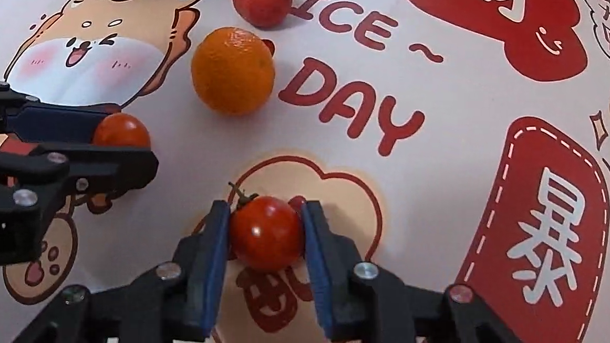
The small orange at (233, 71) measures 0.037 metres across.
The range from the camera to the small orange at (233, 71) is 0.133 metres.
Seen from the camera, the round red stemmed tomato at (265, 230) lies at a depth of 0.102 metres.
